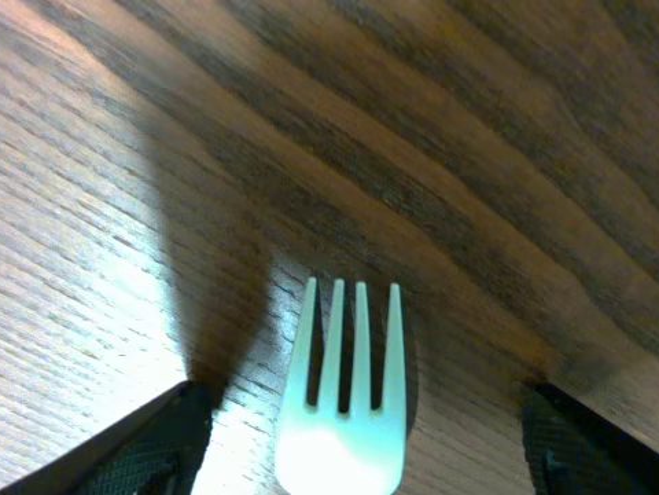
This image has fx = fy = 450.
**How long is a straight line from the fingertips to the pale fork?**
1.4 centimetres

